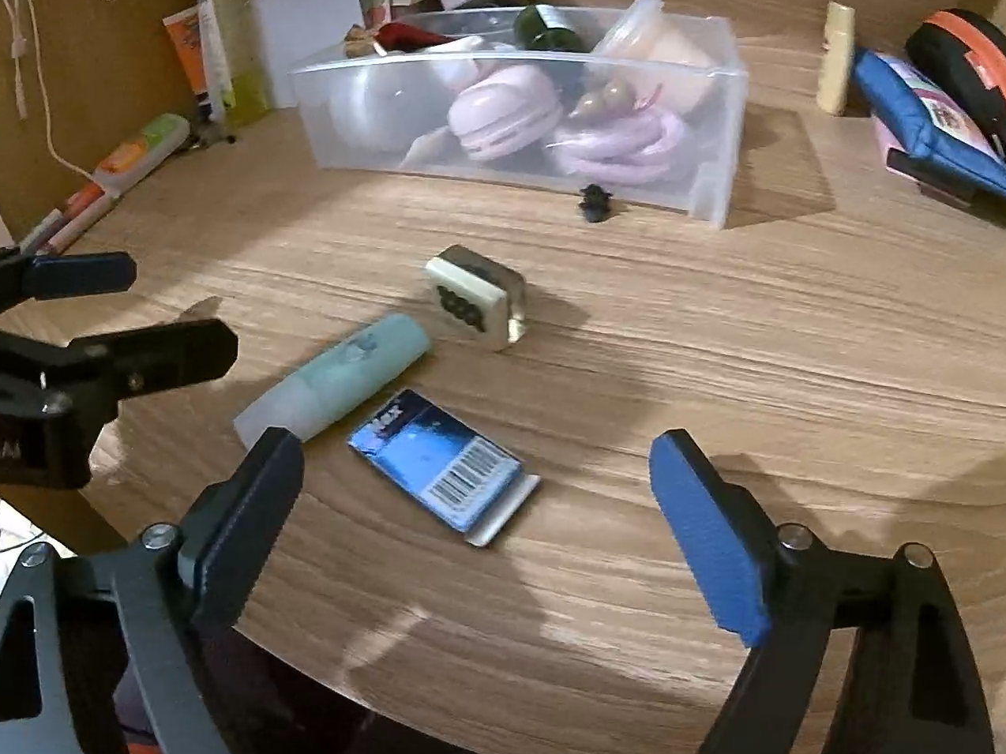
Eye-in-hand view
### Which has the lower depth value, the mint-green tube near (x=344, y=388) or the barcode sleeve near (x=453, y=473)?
the barcode sleeve

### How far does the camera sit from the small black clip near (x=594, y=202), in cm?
22.4 cm

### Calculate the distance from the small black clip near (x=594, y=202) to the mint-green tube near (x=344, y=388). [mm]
145 mm

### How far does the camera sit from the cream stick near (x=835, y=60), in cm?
28.3 cm

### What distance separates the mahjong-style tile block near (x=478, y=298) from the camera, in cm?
15.8 cm

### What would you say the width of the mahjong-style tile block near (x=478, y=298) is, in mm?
25 mm

